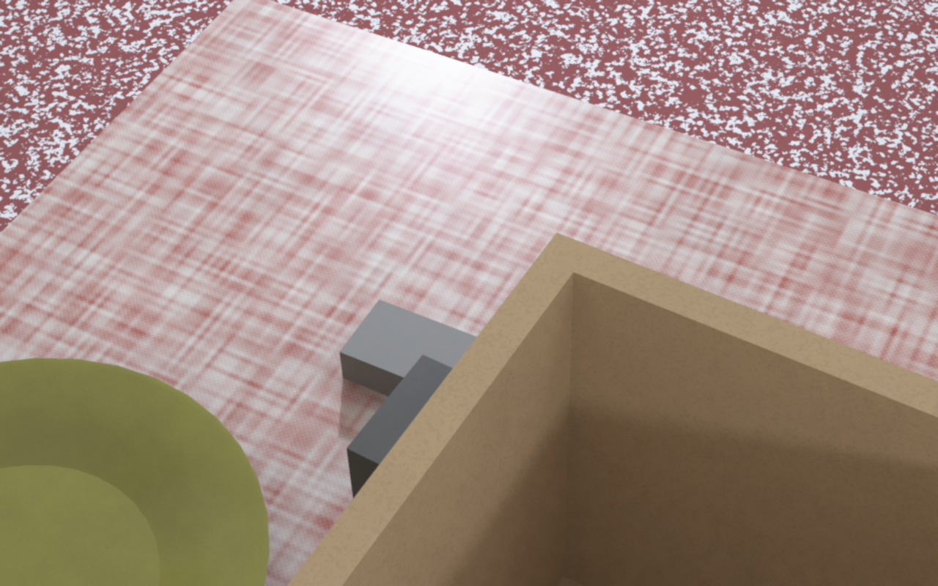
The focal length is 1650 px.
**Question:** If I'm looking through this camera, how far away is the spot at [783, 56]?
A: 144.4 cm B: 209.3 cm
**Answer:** B

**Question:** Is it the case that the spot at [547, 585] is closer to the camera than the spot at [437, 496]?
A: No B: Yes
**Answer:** A

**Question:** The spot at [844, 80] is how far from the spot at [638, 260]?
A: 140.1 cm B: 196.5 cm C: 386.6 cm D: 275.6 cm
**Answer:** A

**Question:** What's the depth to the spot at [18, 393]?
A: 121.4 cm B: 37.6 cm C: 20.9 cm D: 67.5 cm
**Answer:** D

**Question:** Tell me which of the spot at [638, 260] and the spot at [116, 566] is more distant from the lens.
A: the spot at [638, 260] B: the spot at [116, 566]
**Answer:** A

